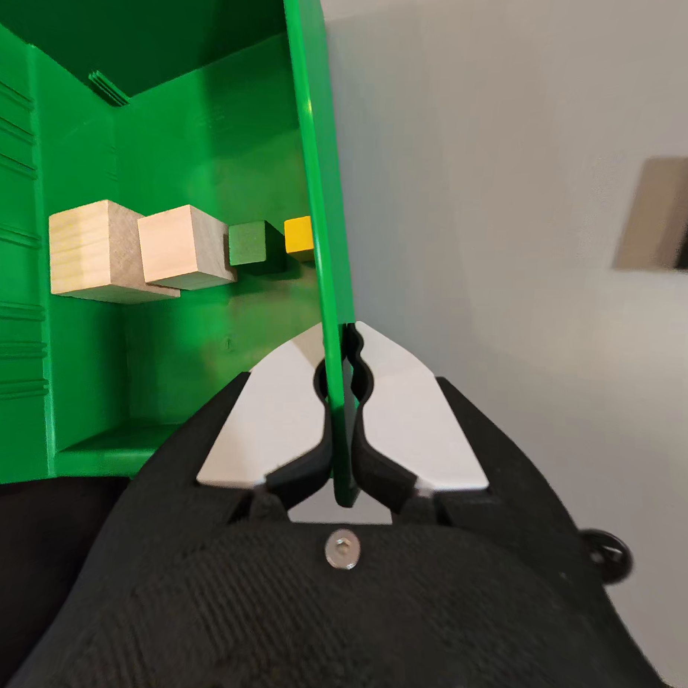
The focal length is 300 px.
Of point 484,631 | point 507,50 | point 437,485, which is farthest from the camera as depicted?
point 507,50

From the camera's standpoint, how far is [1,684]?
0.24 meters

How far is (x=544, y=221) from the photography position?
0.561 feet

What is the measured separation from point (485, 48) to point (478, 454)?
0.23 metres

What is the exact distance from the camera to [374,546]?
0.168ft

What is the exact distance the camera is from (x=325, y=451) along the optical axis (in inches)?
2.88

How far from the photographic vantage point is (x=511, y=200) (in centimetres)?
17.5

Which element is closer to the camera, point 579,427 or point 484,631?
point 484,631

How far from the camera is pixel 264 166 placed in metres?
0.20

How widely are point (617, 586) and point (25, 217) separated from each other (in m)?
0.42

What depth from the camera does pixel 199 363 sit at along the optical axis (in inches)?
8.35

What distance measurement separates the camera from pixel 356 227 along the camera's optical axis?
207 mm

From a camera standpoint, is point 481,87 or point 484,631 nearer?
point 484,631

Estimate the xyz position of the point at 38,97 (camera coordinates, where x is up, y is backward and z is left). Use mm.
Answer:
(156, -190, 195)

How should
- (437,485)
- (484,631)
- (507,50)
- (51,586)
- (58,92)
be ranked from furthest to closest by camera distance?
(51,586) → (58,92) → (507,50) → (437,485) → (484,631)

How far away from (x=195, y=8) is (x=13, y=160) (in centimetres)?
14.0

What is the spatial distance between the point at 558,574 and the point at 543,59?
23.6cm

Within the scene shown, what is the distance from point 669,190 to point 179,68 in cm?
30.8

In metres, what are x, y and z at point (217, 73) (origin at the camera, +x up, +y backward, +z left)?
(0.186, -0.205, 0.087)

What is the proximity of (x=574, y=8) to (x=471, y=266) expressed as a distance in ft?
0.45

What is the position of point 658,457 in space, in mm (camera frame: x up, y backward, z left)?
(-63, -165, -173)

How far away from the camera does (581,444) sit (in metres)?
0.18

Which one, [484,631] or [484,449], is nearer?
[484,631]
